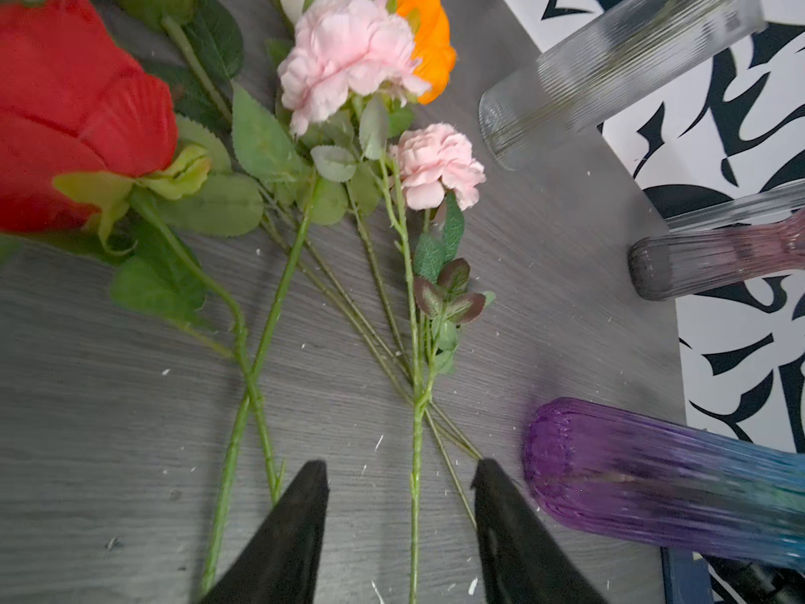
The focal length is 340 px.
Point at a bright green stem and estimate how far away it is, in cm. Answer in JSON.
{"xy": [169, 21], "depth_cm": 17.5}
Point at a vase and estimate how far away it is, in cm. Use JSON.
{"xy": [632, 476], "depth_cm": 25.7}
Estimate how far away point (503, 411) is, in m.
0.313
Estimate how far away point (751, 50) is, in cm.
47.6
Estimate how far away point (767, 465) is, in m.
0.225
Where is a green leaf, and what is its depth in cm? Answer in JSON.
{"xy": [212, 30], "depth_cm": 18.9}
